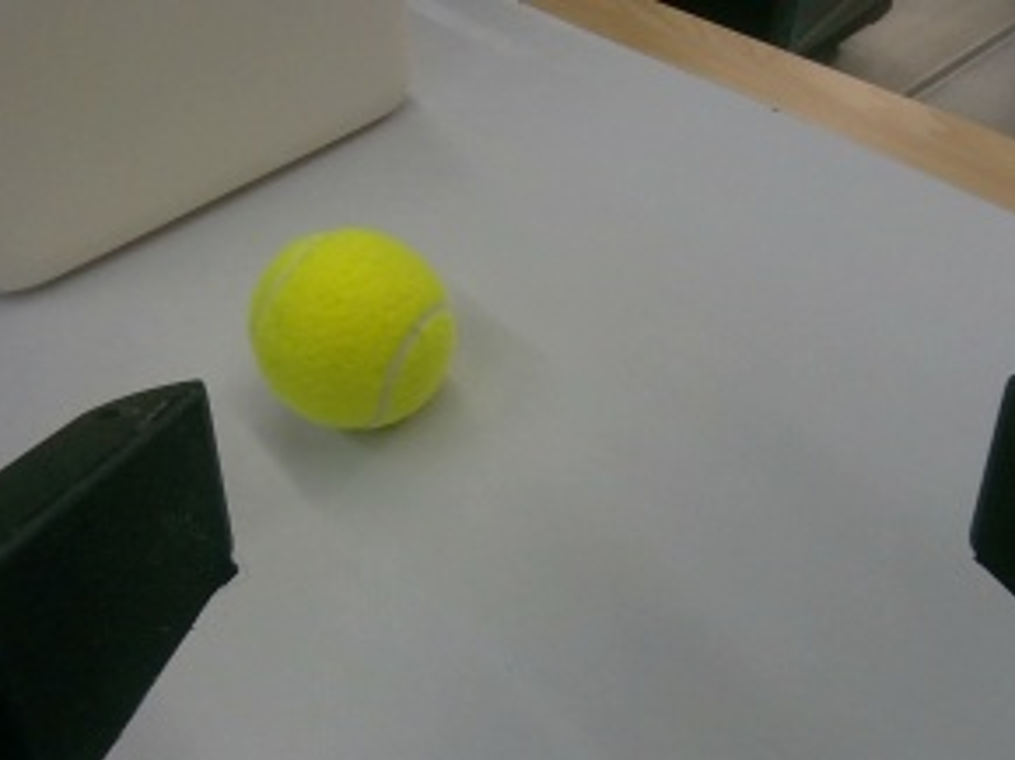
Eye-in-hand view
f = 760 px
* **object width the ball:** 2.5 inches
* **range to the ball:** 8.9 inches
